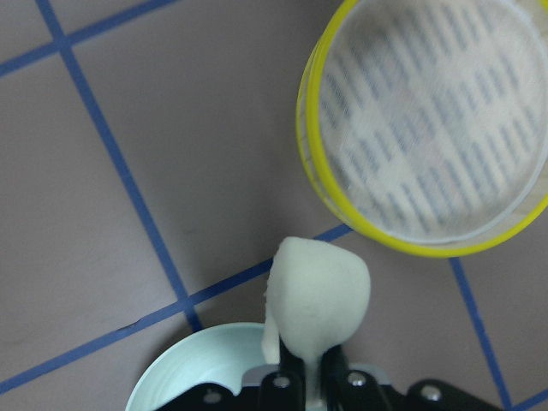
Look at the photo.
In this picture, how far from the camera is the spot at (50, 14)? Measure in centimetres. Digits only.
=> 31.9
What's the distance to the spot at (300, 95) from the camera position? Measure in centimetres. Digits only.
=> 32.8
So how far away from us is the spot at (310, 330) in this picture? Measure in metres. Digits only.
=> 0.147
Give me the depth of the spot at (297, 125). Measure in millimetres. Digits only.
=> 338
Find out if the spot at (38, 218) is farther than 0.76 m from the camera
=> No
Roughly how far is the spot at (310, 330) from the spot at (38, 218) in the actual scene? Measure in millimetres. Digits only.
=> 284
